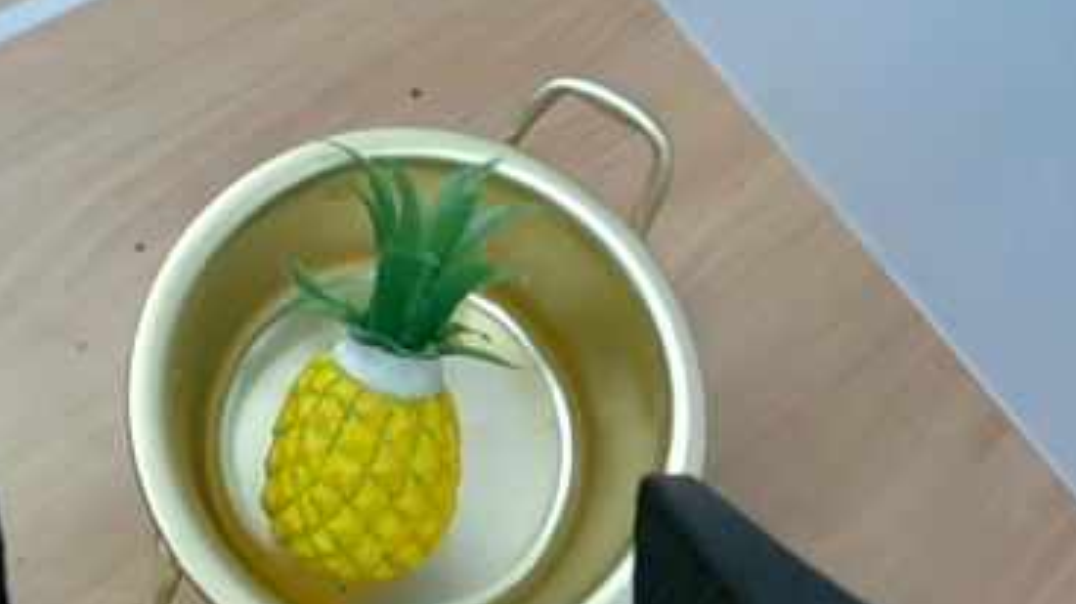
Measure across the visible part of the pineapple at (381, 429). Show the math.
True size ≈ 11.8 cm
Edges: (364, 579), (411, 180)
Apparent size = √((411 − 364)² + (579 − 180)²) = 402 px
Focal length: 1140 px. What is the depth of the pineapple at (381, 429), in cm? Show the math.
Depth = focal length × true size ÷ apparent size = 1140 × 11.8 ÷ 402 = 33.5 cm
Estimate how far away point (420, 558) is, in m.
0.34
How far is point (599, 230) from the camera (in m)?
0.35
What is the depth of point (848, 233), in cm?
45.4
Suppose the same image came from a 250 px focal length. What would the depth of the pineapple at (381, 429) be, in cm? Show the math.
Depth = focal length × true size ÷ apparent size = 250 × 11.8 ÷ 402 = 7.3 cm
